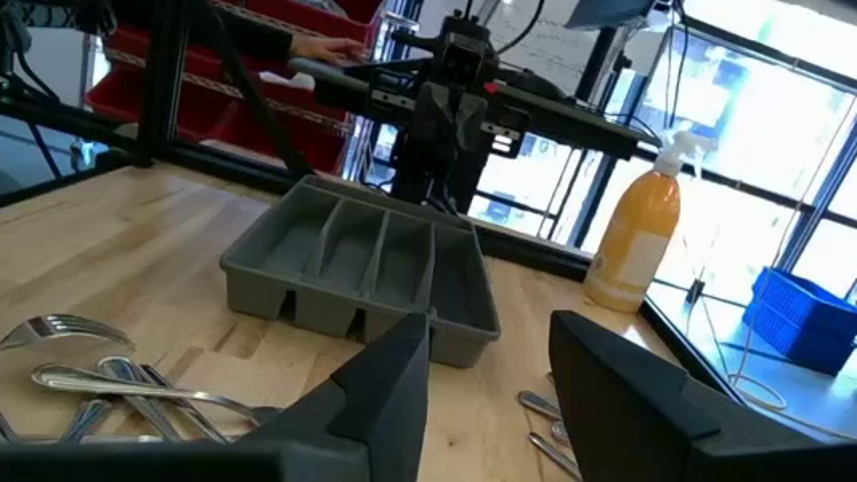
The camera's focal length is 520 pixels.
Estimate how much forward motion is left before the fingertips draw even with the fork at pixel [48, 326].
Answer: 0.204 m from the fingertips.
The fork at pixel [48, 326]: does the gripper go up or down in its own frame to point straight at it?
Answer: Go down.
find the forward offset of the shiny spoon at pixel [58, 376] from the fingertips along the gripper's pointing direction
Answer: Close to 0.165 m.
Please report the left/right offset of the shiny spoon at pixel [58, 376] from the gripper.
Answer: I'd say 0.243 m left.
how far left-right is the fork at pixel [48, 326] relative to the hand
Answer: Looks like 0.274 m left.
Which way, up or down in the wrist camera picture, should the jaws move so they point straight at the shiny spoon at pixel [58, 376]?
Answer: In the picture, down.
